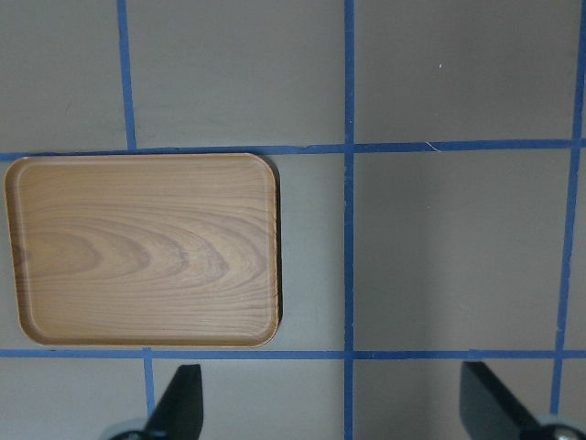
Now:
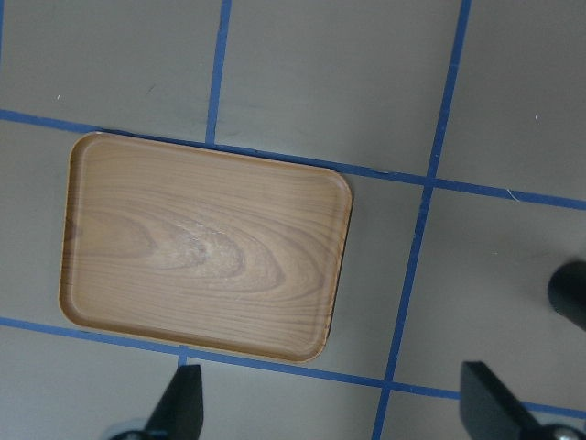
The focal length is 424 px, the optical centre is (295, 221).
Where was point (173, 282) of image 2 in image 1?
[124, 289]
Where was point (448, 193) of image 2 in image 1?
[369, 156]
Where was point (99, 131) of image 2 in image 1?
[26, 156]
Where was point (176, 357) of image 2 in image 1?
[141, 360]
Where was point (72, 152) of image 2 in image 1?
[6, 181]
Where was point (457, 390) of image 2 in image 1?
[418, 350]
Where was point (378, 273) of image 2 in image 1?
[317, 246]
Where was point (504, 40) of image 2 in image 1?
out of view
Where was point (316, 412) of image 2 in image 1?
[285, 392]
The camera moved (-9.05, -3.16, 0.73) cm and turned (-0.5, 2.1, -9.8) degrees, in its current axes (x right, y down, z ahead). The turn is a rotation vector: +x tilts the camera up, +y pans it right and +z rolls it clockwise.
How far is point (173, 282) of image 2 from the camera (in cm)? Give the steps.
In image 1: (124, 289)
Lens distortion: small
Corrected for the turn = (124, 289) rotated by (0.5, -2.1, 9.8) degrees = (97, 254)
Shift in x = 97 - 173 = -76 px
Pixels from centre = 97 - 295 = -198 px
Depth = (focal length * move right - pixels from centre * move ahead) / shift = (424 * (-9.05) - (-198) * 0.73) / (-76) = (-3837.2 - (-144.54)) / (-76) = -3692.66 / (-76) = 48.6 cm
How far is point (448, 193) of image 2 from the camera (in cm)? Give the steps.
In image 1: (369, 156)
Lens distortion: small
Corrected for the turn = (369, 156) rotated by (0.5, -2.1, 9.8) degrees = (363, 165)
Shift in x = 363 - 448 = -85 px
Pixels from centre = 363 - 295 = 68 px
Depth = (focal length * move right - pixels from centre * move ahead) / shift = (424 * (-9.05) - 68 * 0.73) / (-85) = (-3837.2 - 49.64) / (-85) = -3886.84 / (-85) = 45.7 cm
